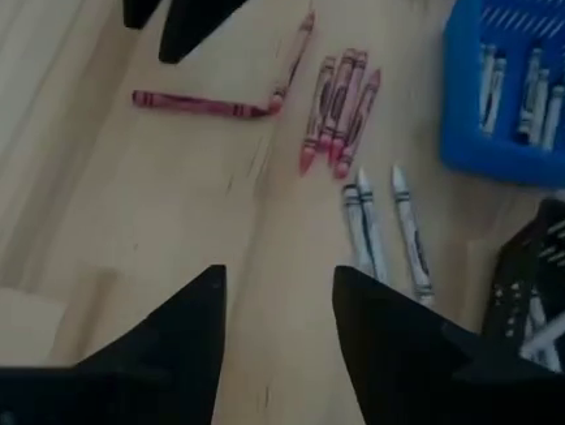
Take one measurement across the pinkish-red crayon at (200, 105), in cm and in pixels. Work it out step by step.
True size ≈ 9.2 cm
Endpoints: (134, 98), (268, 114)
Apparent size = √((268 − 134)² + (114 − 98)²) = 135 px
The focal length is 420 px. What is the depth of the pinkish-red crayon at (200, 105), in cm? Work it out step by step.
Depth = focal length × true size / apparent size = 420 × 9.2 / 135 = 28.6 cm
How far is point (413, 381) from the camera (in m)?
0.07
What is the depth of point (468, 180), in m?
0.29
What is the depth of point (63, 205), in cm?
26.1
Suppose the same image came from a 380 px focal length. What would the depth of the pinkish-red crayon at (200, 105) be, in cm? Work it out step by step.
Depth = focal length × true size / apparent size = 380 × 9.2 / 135 = 25.9 cm
